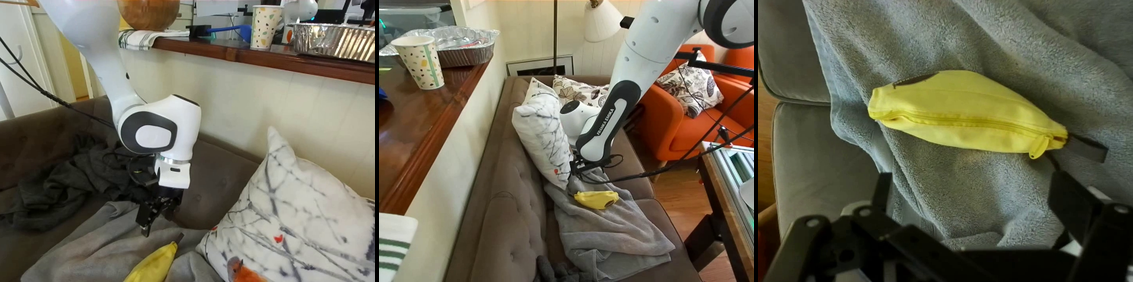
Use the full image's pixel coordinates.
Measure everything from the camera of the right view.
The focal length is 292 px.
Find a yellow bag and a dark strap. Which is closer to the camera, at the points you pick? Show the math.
Yellow bag: pixel (968, 110), depth ≈ 28.7 cm
Dark strap: pixel (1087, 148), depth ≈ 25.8 cm
Compare the depths: 25.8 < 28.7
Closer to the camera: dark strap
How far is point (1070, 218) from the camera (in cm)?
14.0
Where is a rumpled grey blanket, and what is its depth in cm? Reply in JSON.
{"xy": [995, 196], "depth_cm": 34.0}
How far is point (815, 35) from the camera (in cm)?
37.7
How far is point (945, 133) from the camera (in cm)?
30.0
